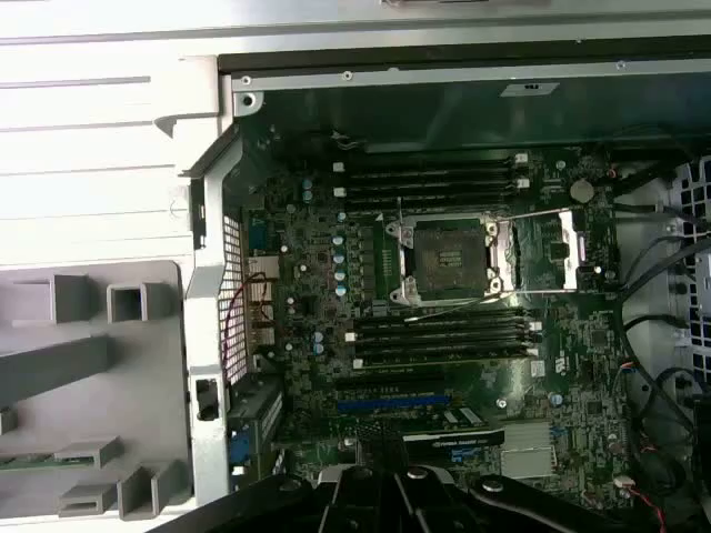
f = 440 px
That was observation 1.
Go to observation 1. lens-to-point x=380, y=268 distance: 36.3 cm
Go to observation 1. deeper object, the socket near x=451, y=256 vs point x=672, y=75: the socket near x=451, y=256
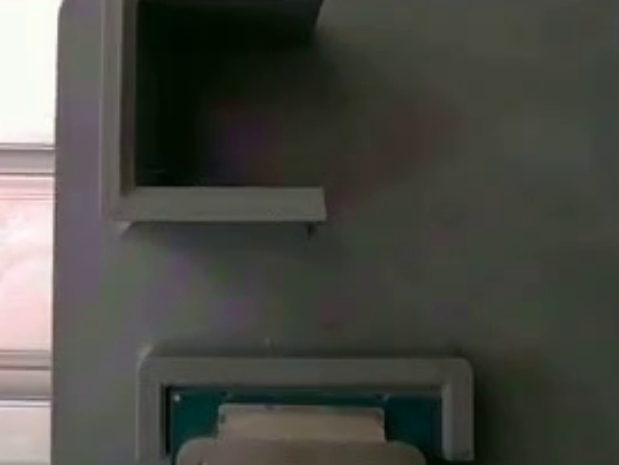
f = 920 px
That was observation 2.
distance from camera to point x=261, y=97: 17.1 cm
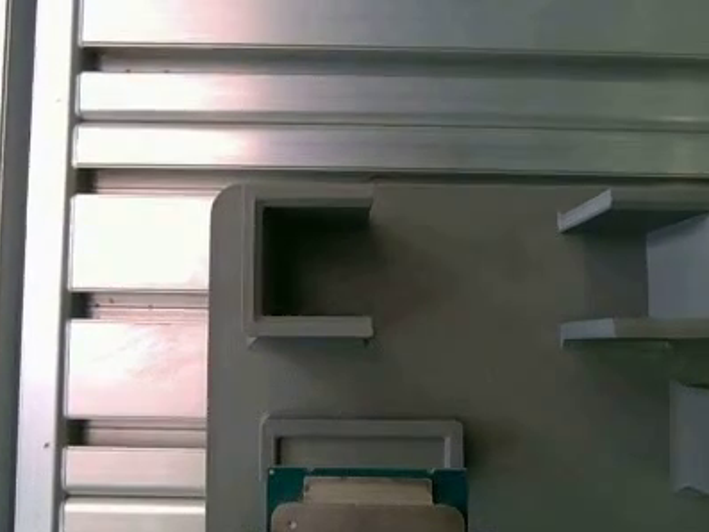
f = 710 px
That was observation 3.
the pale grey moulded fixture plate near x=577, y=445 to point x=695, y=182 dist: 9.3 cm
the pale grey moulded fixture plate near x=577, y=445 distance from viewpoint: 21.6 cm
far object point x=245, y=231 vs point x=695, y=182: point x=695, y=182
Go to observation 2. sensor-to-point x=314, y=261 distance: 17.2 cm
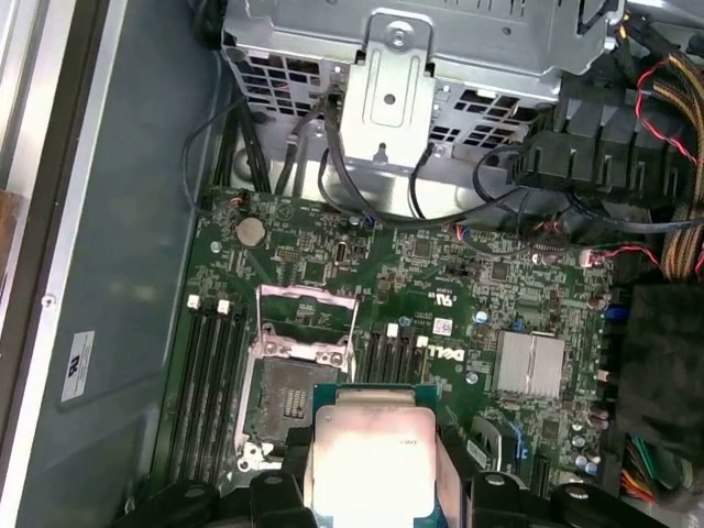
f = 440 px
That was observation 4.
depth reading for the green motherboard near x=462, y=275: 31.3 cm
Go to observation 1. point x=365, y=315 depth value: 36.1 cm
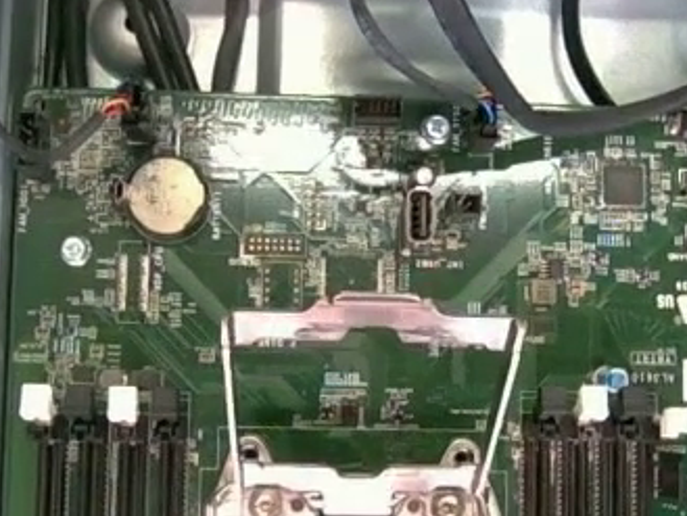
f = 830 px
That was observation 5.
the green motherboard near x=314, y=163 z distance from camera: 22.7 cm
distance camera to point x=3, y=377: 21.1 cm
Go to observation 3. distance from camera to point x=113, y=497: 21.6 cm
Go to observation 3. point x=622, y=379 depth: 21.9 cm
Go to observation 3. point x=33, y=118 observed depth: 22.5 cm
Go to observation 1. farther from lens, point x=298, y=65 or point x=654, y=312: point x=654, y=312
